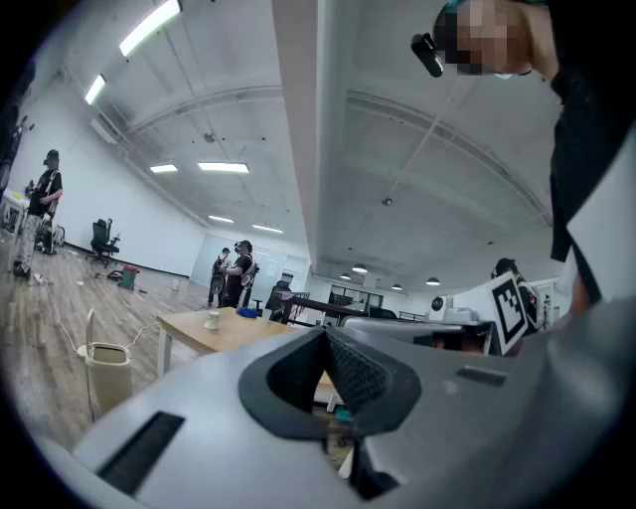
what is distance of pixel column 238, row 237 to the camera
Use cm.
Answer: 620 centimeters.
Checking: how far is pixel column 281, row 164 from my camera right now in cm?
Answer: 321 centimeters.
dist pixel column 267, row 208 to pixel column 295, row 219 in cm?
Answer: 115 centimeters.
